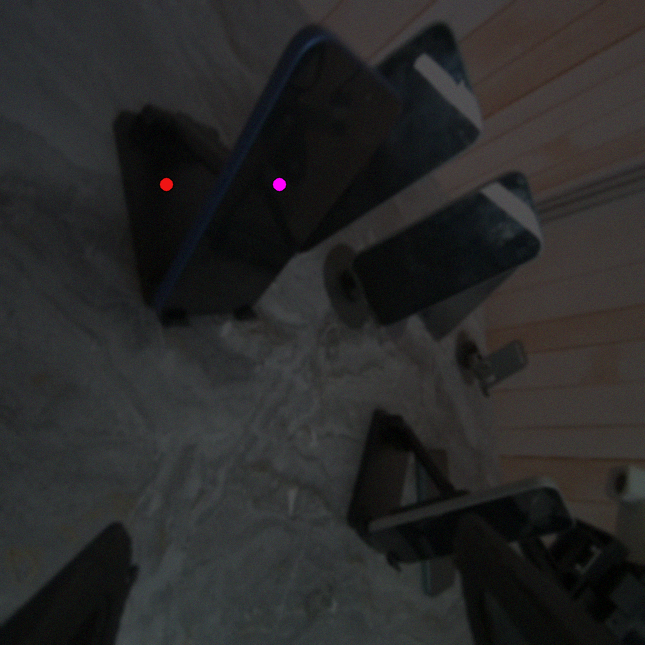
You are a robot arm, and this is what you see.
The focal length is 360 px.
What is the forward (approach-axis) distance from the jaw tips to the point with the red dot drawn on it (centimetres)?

Roughly 19.0 cm.

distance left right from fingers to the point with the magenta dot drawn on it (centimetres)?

Best guess: 0.4 cm to the left.

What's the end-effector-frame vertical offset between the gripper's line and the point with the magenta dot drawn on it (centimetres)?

7.0 cm up in the tool frame.

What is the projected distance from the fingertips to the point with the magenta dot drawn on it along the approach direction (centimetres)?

It's 11.3 cm.

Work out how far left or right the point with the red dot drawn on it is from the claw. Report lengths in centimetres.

That's 8.0 cm to the left.

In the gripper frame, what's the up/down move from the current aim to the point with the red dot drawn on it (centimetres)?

Shift 6.3 cm up to line up.

